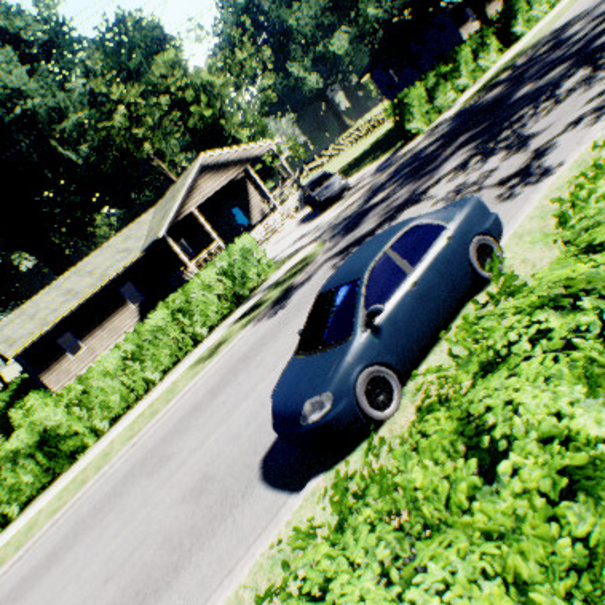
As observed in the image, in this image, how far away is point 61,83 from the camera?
165 ft

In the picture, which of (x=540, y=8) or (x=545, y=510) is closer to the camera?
(x=545, y=510)

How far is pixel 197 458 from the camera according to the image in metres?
10.1

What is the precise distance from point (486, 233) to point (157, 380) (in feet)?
43.4

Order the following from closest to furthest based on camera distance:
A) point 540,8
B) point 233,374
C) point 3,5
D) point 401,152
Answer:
point 233,374
point 401,152
point 540,8
point 3,5

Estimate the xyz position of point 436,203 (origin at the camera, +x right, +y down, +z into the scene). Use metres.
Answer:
(3.60, -2.69, 14.44)

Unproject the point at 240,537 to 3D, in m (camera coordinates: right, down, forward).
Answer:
(-0.87, 3.22, 6.87)

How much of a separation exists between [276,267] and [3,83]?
34.3 metres

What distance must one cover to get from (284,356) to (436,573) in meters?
9.90

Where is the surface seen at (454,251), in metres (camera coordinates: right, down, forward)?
(2.23, -0.75, 7.90)

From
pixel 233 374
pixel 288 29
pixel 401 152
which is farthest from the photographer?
pixel 288 29

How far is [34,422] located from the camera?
15.6 m

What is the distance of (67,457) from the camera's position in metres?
15.8

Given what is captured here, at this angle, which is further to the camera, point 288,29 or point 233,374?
point 288,29

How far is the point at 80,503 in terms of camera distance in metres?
12.6

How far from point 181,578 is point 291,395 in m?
2.98

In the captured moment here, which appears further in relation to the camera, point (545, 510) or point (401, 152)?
point (401, 152)

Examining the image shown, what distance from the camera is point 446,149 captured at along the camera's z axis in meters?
19.8

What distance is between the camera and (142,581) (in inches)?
293

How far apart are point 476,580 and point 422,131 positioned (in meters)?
28.5

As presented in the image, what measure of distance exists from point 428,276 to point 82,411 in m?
13.7

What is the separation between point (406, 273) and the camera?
752 cm

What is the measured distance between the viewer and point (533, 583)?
2.03m
